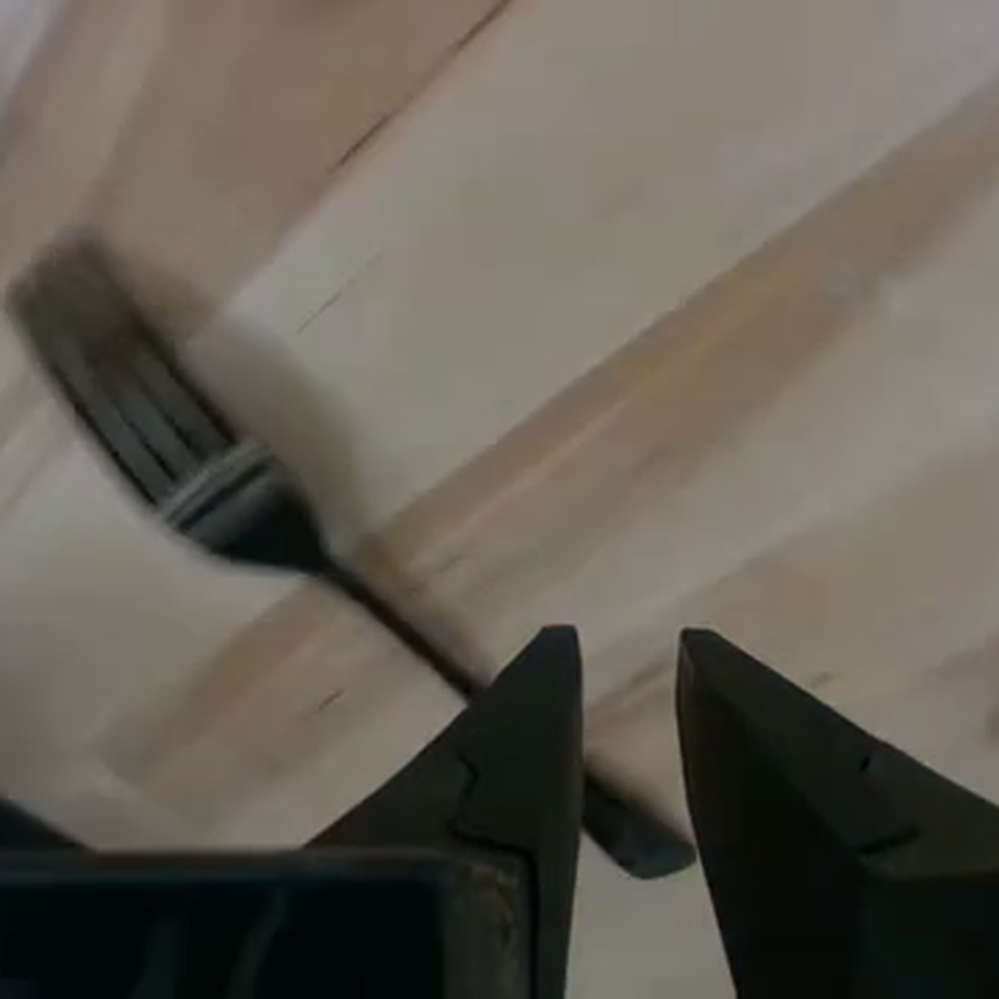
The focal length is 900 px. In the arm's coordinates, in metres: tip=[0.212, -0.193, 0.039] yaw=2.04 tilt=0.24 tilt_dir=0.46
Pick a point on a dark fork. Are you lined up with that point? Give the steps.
Dark fork: at (306, 545)
Going straight down, the gripper lands at: (611, 461)
Gap right in the picture ~ -0.052 m
Gap up in the picture ~ -0.014 m
Picture right, in the arm's axes = (cos(yaw), sin(yaw)) = (cos(2.04), sin(2.04)) = (-0.452, 0.892)
Picture up, in the arm's axes = (-sin(yaw), cos(yaw)) = (-0.892, -0.452)
Move = gap right * picture right + gap up * picture up = -0.052 * (-0.452, 0.892) + (-0.014) * (-0.892, -0.452) = (0.036, -0.040) m
New position = tip + move = (0.212, -0.193) + (0.036, -0.040) = (0.248, -0.233) m
Length of the move = sqrt(0.036**2 + (-0.040)**2) = 0.054 m
Lined up (within 0.02 m)? 0.054 >= 0.02, so no
